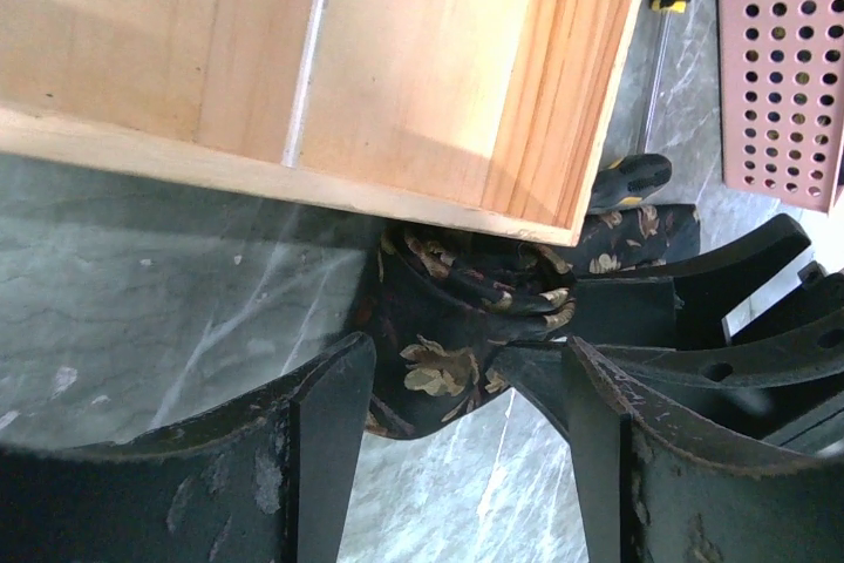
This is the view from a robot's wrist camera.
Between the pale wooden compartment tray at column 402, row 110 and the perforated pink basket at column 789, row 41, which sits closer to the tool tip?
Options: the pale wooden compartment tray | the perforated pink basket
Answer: the pale wooden compartment tray
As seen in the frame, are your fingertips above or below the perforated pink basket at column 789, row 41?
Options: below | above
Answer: below
